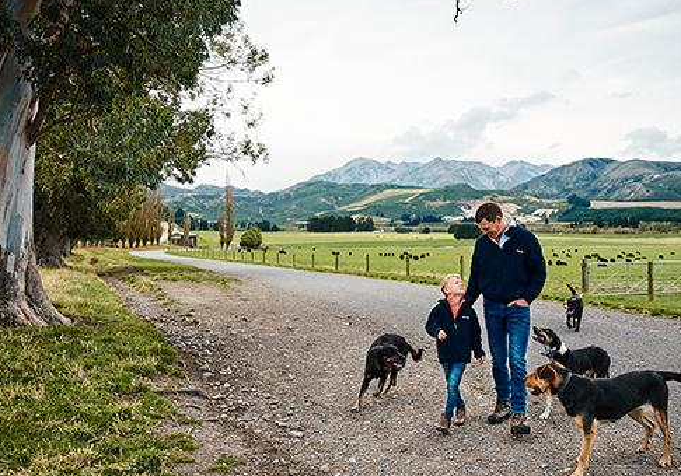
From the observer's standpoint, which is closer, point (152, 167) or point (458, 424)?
point (458, 424)

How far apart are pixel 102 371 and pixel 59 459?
345 centimetres

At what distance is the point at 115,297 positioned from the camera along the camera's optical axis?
63.3ft

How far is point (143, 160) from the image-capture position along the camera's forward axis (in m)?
14.2

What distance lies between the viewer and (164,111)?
1367 cm

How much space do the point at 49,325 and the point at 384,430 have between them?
835 cm

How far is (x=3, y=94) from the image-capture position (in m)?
11.6

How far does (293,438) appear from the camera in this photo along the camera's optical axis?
6.55 m

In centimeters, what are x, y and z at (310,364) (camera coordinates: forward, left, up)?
(1025, 53, -227)

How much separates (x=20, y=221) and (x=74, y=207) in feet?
68.7

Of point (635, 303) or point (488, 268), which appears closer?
point (488, 268)

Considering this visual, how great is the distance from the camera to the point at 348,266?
135ft

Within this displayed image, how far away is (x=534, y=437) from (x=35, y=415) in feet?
18.3

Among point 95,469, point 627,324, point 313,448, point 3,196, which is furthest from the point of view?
point 627,324

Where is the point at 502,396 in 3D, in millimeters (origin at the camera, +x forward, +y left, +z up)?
(6846, -1952, -1919)

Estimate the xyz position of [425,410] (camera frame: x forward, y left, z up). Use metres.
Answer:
(7.37, -1.10, -2.24)

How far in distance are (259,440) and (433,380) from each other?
3414 millimetres

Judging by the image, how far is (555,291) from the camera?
23215mm

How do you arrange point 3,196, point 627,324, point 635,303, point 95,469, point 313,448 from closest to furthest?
point 95,469, point 313,448, point 3,196, point 627,324, point 635,303

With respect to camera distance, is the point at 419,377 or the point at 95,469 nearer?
the point at 95,469

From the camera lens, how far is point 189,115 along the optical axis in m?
22.2

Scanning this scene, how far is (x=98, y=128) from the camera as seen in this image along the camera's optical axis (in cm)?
1493

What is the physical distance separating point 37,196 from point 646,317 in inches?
1128
